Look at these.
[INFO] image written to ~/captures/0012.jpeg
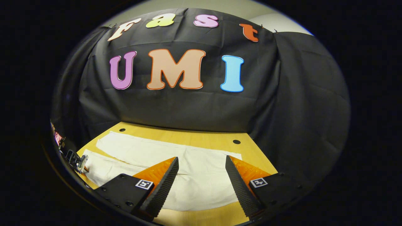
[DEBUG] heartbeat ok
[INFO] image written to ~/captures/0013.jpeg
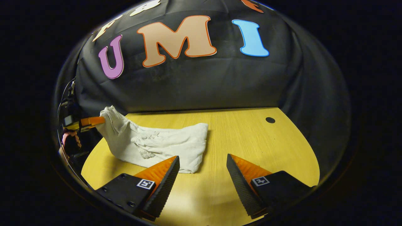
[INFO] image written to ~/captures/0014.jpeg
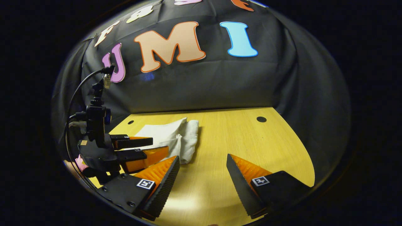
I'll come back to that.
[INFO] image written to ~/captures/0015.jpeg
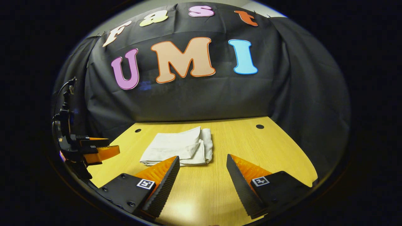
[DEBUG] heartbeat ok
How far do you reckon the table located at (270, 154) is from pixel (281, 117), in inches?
around 20.8 in
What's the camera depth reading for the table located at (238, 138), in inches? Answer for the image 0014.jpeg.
around 15.2 in
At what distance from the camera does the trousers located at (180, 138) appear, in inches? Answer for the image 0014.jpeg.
around 12.8 in
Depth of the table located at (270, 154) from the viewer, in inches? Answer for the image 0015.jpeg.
around 13.6 in
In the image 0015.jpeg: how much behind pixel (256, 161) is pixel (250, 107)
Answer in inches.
around 12.2 in
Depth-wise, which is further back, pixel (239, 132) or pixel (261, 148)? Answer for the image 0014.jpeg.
pixel (239, 132)
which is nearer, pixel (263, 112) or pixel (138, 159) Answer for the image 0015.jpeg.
pixel (138, 159)
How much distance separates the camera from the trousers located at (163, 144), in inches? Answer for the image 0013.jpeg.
around 12.5 in
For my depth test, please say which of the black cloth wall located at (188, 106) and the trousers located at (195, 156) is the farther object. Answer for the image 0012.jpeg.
the black cloth wall
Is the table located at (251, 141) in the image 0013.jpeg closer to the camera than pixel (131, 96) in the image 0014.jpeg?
yes
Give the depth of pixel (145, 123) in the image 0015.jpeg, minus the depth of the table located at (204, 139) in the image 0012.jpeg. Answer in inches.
4.9 in
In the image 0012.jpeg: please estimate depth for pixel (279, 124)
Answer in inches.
around 26.3 in
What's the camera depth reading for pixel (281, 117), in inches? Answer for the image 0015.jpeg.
around 26.3 in
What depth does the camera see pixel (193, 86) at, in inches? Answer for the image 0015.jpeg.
around 23.3 in
